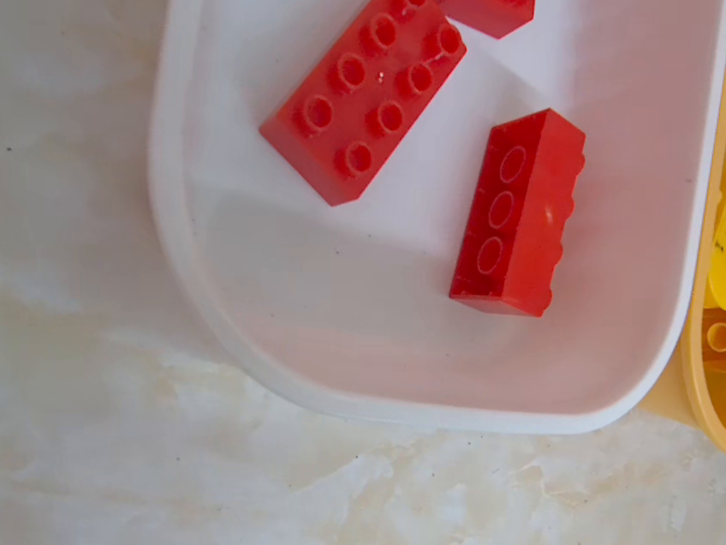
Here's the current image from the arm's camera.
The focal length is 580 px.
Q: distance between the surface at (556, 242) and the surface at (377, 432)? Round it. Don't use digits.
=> Nine centimetres.
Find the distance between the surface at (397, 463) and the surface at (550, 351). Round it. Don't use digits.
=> Seven centimetres.
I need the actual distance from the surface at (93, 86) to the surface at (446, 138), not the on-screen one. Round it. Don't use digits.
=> Eleven centimetres.
